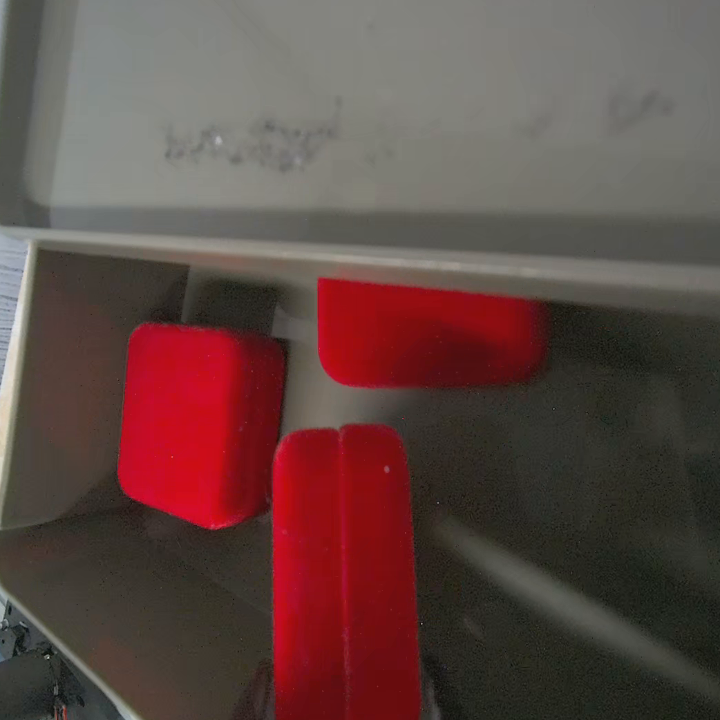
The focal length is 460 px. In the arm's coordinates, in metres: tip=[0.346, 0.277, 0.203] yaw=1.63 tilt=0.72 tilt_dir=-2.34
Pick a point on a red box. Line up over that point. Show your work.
Red box: pixel (343, 573)
Spot straight below the gripper: (412, 612)
Offset right in the picture ~ 0.012 m, after correcting for the viewing angle (in raw pixels, the point is left of the landing spot)
Offset up in the picture ~ 0.025 m
Picture right, in the arm's axes = (cos(yaw), sin(yaw)) = (cos(1.63), sin(1.63)) = (-0.059, 0.998)
Picture up, in the arm's axes = (-sin(yaw), cos(yaw)) = (-0.998, -0.059)
Move = offset right * picture right + offset up * picture up = 0.012 * (-0.059, 0.998) + 0.025 * (-0.998, -0.059) = (-0.026, 0.011) m
New position = tip + move = (0.346, 0.277) + (-0.026, 0.011) = (0.320, 0.288) m
Distance to move = sqrt((-0.026)**2 + 0.011**2) = 0.028 m
Lined up already (within 0.02 m)? 0.028 >= 0.02, so no
